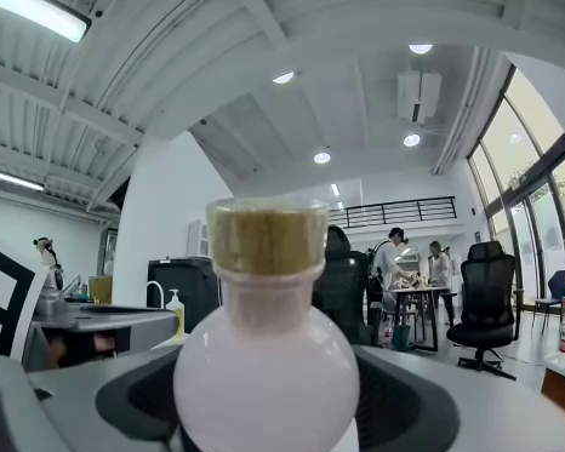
depth of the surface at 314,118
Measure in cm. Roughly is fine. Don't use digits.
five hundred twenty-four centimetres
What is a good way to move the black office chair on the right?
Push it gently by its backrest so that it rolls on its base.
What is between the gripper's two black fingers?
A round, pale pinkish-white bottle with a tan, cork-like top is between them.
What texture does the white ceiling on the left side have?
It has a ridged, corrugated look with parallel lines.
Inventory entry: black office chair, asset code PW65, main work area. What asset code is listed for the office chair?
PW65
Which sits further from the lens, the bottle at 266,389 or the surface at 133,324?
the surface at 133,324
